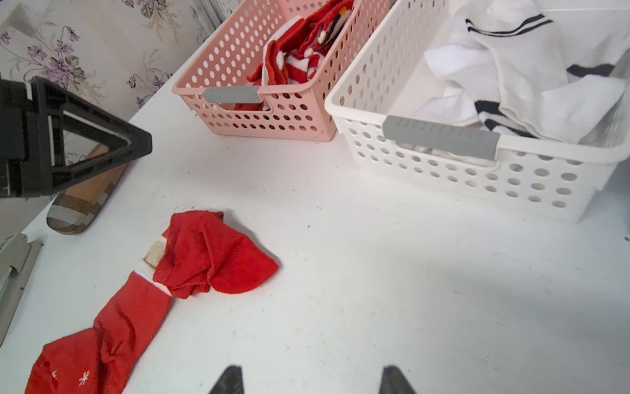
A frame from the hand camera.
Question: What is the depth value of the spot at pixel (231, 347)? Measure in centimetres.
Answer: 28.3 centimetres

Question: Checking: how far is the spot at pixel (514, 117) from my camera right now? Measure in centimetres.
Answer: 25.5 centimetres

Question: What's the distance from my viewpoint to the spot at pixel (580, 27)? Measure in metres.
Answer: 0.359 metres

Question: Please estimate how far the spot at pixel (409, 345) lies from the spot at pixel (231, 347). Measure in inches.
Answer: 5.8 inches

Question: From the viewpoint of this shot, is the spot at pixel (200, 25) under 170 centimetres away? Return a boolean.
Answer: true

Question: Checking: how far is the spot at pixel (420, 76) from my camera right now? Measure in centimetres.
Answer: 39.9 centimetres

